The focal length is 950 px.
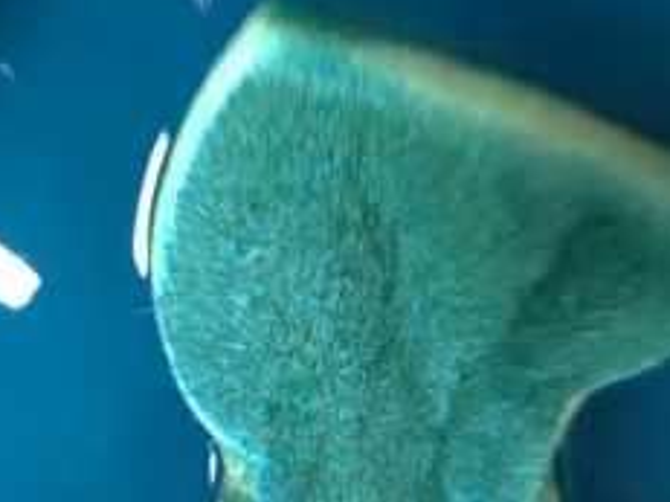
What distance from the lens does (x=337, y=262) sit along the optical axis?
108 mm

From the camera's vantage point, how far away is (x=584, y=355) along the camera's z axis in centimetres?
11.0

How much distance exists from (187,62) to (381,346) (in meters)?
0.050

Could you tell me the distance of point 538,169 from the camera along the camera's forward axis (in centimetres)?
10.1

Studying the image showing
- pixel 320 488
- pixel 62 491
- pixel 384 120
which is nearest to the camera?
pixel 384 120

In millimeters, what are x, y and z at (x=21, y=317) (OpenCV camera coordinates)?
(-49, 11, 152)

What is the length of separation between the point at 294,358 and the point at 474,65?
48mm

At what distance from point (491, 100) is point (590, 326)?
29mm

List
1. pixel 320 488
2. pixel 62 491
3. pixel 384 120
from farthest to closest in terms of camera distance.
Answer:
pixel 62 491
pixel 320 488
pixel 384 120

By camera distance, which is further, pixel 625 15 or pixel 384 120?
pixel 625 15

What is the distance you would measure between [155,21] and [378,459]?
0.214 ft

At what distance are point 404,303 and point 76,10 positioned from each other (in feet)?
0.199

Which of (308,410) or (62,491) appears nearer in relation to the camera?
(308,410)

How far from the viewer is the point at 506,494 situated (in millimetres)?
120

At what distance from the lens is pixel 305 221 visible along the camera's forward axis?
107mm

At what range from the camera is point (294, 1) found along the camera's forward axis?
0.129 meters

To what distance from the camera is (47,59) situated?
135mm

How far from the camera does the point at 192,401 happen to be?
11.9 centimetres

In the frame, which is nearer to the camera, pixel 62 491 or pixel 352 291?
pixel 352 291

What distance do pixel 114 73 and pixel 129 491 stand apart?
0.242 ft

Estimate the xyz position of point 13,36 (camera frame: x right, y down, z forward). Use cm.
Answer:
(-4.3, -2.8, 13.4)

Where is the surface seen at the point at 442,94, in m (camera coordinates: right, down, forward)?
(0.012, -0.016, 0.101)

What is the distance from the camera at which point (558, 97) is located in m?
0.131
